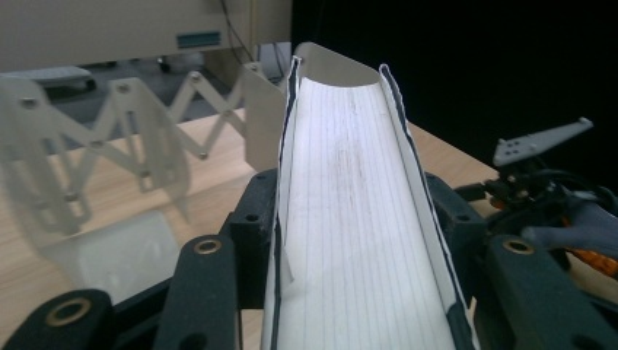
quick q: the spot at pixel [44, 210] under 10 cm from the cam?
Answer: Nope.
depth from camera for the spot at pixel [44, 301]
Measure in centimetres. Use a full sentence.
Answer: From where the picture was taken, the spot at pixel [44, 301] is about 27.4 cm away.
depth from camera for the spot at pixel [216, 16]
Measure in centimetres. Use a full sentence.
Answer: In this image, the depth of the spot at pixel [216, 16] is roughly 146.0 cm.
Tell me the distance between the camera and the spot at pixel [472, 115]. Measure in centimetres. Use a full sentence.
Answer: The range from the camera to the spot at pixel [472, 115] is 104.4 cm.
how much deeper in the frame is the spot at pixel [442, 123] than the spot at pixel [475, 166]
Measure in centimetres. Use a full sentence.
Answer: The extra depth of the spot at pixel [442, 123] over the spot at pixel [475, 166] is 59.7 cm.
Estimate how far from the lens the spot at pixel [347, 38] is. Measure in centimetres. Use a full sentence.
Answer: In camera coordinates, the spot at pixel [347, 38] has a depth of 137.5 cm.
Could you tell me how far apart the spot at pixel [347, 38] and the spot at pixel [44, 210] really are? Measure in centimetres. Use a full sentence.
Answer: The distance of the spot at pixel [347, 38] from the spot at pixel [44, 210] is about 132.2 cm.
